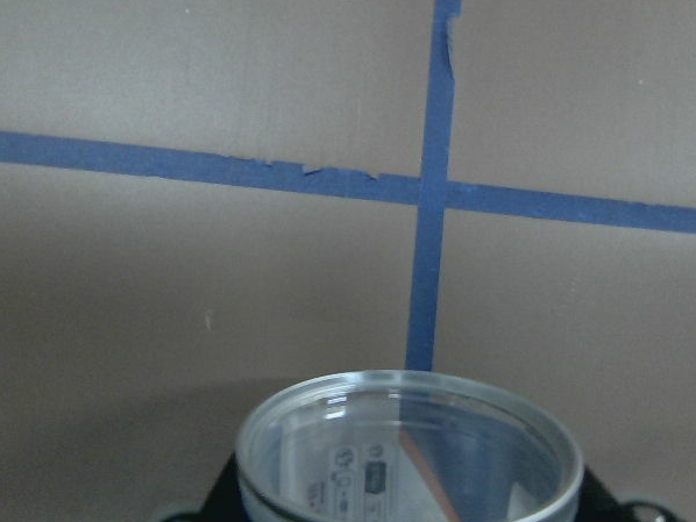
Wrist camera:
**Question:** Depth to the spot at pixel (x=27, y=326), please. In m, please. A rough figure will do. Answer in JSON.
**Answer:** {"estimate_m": 0.17}

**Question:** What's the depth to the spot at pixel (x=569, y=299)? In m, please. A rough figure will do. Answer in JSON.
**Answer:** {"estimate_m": 0.20}

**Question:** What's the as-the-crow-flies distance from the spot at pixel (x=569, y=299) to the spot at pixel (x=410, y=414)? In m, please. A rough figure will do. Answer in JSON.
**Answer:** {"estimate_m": 0.07}

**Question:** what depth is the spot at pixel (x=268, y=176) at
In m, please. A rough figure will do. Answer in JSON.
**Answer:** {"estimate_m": 0.18}

